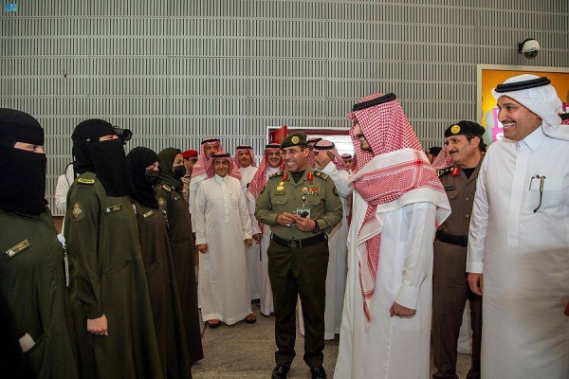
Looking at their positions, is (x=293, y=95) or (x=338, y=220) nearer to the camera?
(x=338, y=220)

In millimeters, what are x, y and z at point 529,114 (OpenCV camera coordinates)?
(1300, -400, 2102)

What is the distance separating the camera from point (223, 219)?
180 inches

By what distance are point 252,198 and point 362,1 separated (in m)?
4.53

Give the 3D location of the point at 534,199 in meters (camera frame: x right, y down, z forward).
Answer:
(1.29, 0.05, 2.04)

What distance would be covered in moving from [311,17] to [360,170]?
226 inches

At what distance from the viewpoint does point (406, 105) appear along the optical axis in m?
7.50

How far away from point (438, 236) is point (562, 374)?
1.26m

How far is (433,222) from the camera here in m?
2.08

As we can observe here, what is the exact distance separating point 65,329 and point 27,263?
32 centimetres

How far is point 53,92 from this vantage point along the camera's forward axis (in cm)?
710

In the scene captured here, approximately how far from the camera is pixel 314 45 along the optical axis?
7.27 meters

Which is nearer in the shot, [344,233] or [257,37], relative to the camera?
[344,233]

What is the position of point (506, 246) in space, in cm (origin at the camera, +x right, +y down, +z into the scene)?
(118, 31, 211)

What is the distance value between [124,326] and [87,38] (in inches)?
257

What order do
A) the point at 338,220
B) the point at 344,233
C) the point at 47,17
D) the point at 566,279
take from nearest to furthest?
the point at 566,279
the point at 338,220
the point at 344,233
the point at 47,17

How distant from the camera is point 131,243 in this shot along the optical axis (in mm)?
2271

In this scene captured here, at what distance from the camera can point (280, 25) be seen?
724 cm

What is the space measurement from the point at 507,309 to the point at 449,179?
50.8 inches

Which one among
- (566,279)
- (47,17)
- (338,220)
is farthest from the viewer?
(47,17)

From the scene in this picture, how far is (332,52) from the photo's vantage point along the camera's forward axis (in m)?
7.29

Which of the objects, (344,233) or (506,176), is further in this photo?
(344,233)

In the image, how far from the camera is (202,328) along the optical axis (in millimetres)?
4434
